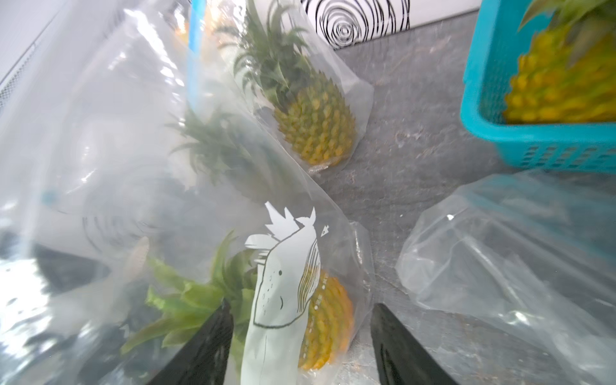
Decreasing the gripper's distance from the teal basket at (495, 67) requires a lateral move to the right.
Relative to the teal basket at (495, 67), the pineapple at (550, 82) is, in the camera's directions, 0.3 cm right, 3.5 cm down and 4.4 cm back.
